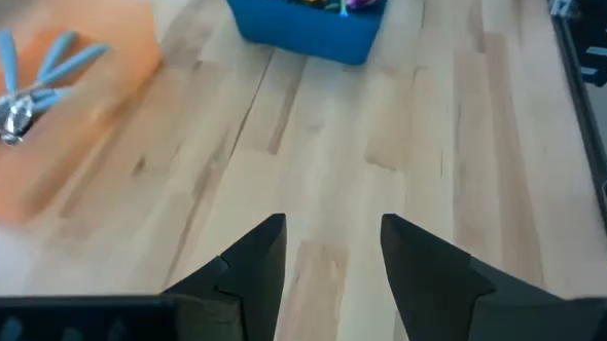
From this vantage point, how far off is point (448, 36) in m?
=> 0.438 m
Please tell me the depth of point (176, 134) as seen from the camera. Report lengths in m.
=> 0.346 m
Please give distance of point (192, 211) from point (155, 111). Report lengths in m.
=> 0.130 m
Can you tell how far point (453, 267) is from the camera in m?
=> 0.069 m
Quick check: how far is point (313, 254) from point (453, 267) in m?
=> 0.226 m
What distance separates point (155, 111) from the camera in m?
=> 0.361 m
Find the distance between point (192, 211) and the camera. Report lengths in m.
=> 0.304 m
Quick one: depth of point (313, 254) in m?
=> 0.288 m
